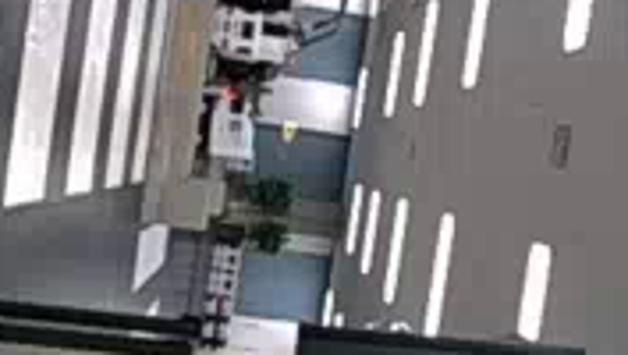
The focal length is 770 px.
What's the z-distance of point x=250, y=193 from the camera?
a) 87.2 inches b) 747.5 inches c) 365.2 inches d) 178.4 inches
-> c) 365.2 inches
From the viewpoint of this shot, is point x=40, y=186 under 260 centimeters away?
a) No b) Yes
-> a) No
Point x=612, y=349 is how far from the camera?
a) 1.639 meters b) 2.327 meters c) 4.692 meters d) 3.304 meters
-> d) 3.304 meters
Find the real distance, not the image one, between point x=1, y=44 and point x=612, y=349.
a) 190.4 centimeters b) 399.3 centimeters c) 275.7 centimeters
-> c) 275.7 centimeters
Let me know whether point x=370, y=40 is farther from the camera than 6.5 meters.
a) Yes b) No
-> a) Yes
